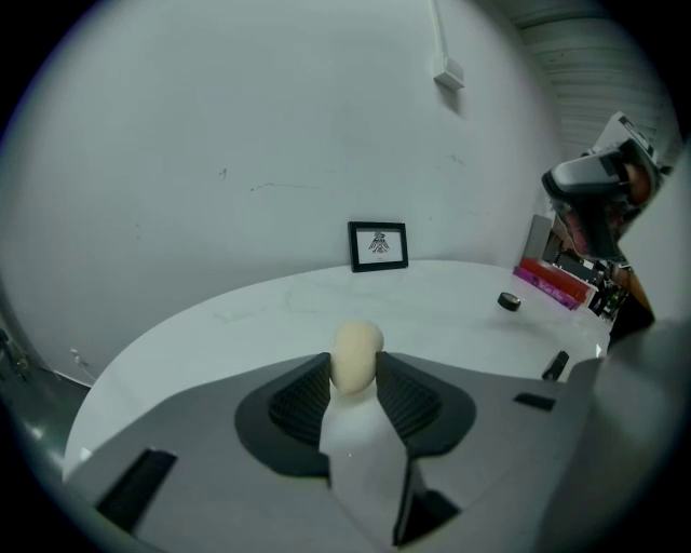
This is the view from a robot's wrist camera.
The distance from the camera to the surface at [326, 185] is 31.4 cm.
In this image, the surface at [436, 291] is behind the surface at [273, 346] by roughly 13.4 cm.
Along the camera's viewing axis, the surface at [368, 308] is 25.7 cm out.
Measured from the camera, the surface at [368, 170] is 32.4 cm away.
The distance separating the surface at [368, 308] and the surface at [436, 291] is roughly 16.4 cm.
A string stretched from the surface at [273, 346] to the surface at [368, 170] would measure 37.9 cm.
